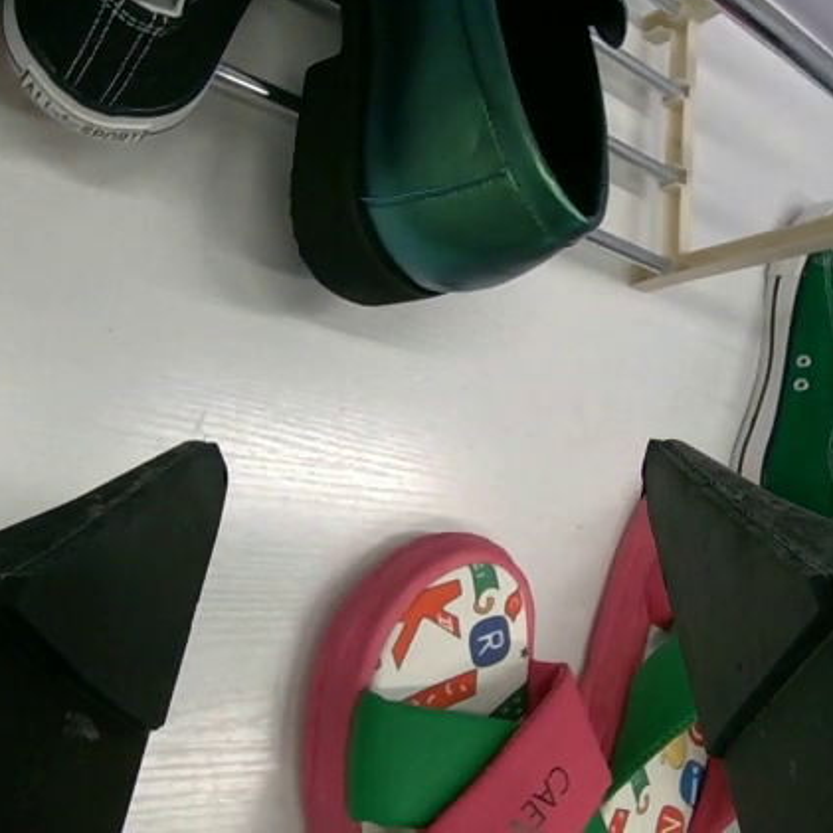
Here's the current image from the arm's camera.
- Picture a shutter sliding down over the image from the top. Which gets covered first: the black sneaker near [121, 16] or the dark teal slip-on near [450, 149]?
- the black sneaker
- Pulling the black sneaker near [121, 16] toward the side edge of the photo it's farthest from: left or right?
- right
- With y measured upward from the image's bottom edge, which of the flip-flop near [442, 729] or the dark teal slip-on near [450, 149] comes first when sorting by y ascending?
- the flip-flop
- In a horizontally flipped copy of this image, which side of the black sneaker near [121, 16] would the flip-flop near [442, 729] be on, left or right?
- left
- Using a camera frame where z increases straight out from the lens, is the z value of the flip-flop near [442, 729] smaller than that of the black sneaker near [121, 16]?
- no
- Suppose a cable pulls the flip-flop near [442, 729] and the black sneaker near [121, 16] toward the lens at the same speed. Does the black sneaker near [121, 16] arrive first?
- yes
